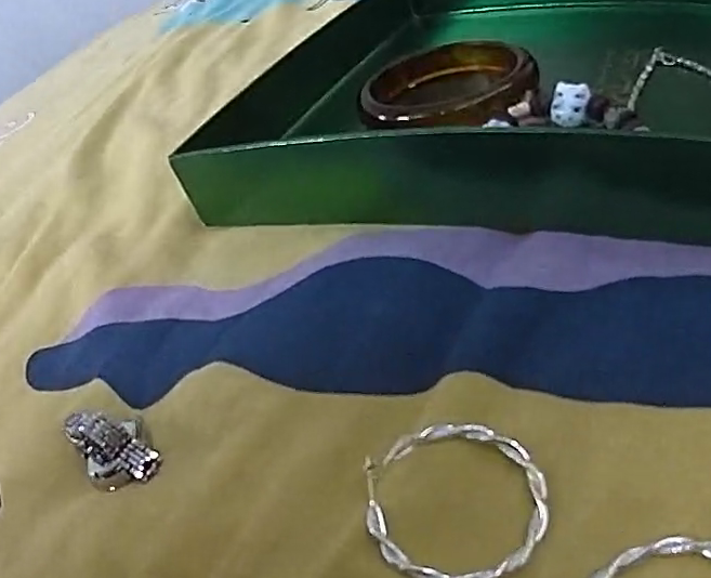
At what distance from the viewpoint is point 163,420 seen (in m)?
0.188

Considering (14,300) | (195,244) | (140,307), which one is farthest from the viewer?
(14,300)

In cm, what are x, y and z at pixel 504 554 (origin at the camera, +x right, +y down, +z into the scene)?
(2.9, 5.2, 12.0)

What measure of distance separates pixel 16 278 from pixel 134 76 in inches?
11.04

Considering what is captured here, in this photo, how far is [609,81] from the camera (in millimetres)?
254

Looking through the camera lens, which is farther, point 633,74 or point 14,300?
point 14,300

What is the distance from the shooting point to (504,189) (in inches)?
7.51

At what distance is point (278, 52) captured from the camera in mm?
442

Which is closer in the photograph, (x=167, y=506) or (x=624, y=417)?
(x=624, y=417)

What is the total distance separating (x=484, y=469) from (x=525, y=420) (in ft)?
0.051

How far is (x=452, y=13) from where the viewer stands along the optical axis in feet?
1.253

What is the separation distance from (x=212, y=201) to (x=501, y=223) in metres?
0.114

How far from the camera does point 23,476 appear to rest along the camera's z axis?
0.198 metres

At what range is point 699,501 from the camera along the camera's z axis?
0.375 feet

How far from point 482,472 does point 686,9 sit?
0.297 metres

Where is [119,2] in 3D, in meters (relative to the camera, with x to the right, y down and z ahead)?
(-0.761, -0.968, 1.937)

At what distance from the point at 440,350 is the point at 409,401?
17mm

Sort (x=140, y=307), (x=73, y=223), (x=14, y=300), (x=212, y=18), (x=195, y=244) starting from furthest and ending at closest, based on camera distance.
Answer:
(x=212, y=18) → (x=73, y=223) → (x=14, y=300) → (x=195, y=244) → (x=140, y=307)

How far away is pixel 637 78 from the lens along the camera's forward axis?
0.823 feet

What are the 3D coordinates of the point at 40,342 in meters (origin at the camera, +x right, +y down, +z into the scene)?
(-0.134, 0.017, 0.261)

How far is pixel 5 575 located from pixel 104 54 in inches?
30.03

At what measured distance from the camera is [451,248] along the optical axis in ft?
0.651
